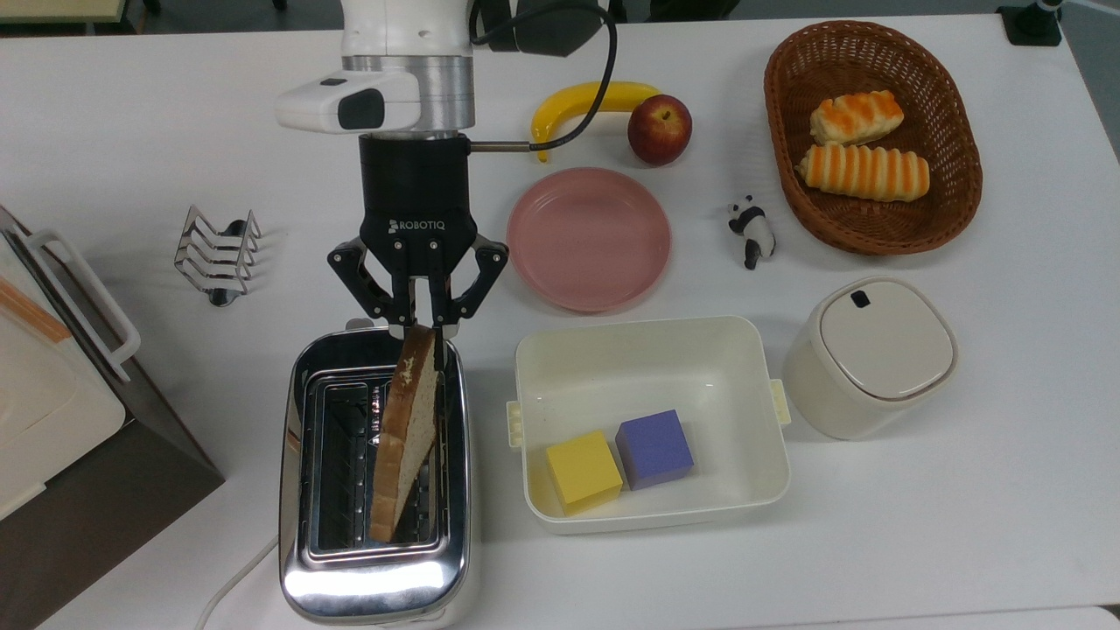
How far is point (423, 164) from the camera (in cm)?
52.1
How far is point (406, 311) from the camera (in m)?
0.578
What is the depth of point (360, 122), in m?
0.482
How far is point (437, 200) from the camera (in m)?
0.532
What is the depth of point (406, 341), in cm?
58.7
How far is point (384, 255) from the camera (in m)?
0.565
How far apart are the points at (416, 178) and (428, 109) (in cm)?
4.7
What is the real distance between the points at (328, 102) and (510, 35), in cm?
17.2
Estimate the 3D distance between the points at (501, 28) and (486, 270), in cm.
17.8
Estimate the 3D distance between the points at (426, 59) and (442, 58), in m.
0.011
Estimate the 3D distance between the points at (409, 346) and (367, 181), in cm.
12.7
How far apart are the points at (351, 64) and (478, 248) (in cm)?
15.1
